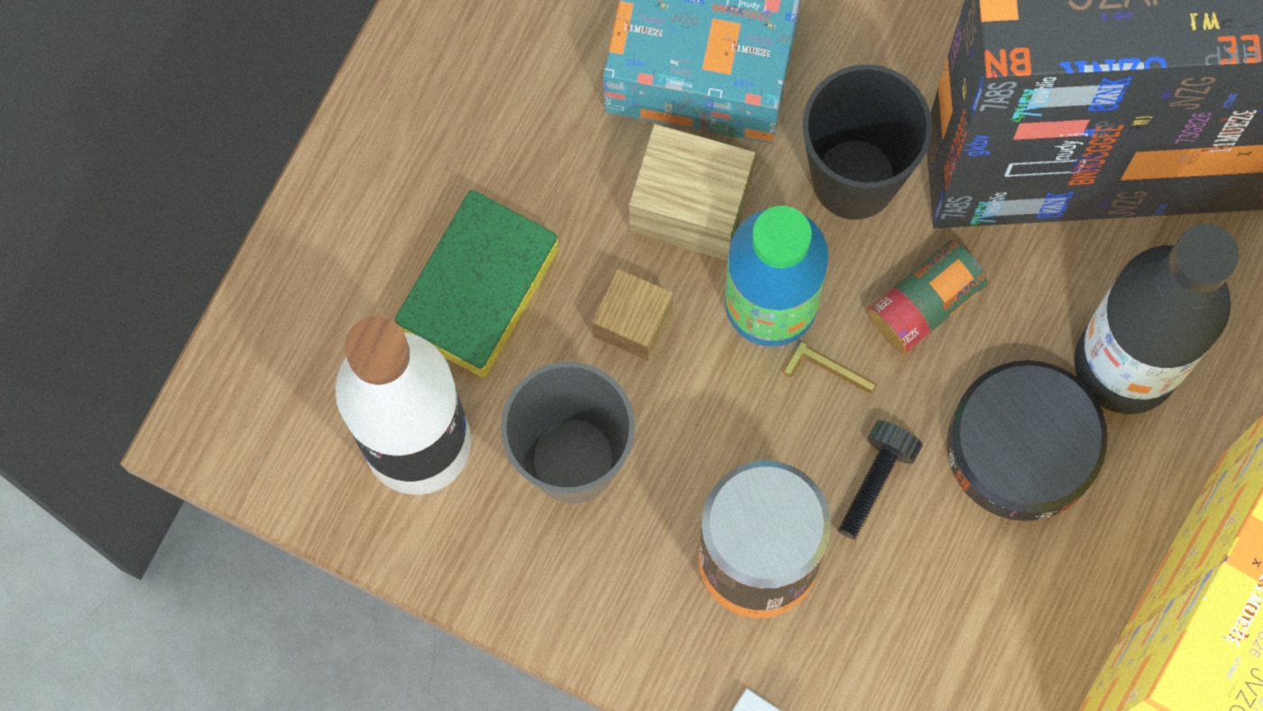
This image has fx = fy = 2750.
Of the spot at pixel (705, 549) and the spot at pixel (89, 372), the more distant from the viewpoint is the spot at pixel (89, 372).
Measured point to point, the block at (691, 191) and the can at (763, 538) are 0.2 m apart.
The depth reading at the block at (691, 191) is 1.5 m.
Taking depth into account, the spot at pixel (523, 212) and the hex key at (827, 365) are 0.2 m apart.
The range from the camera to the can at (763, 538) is 1.4 m.
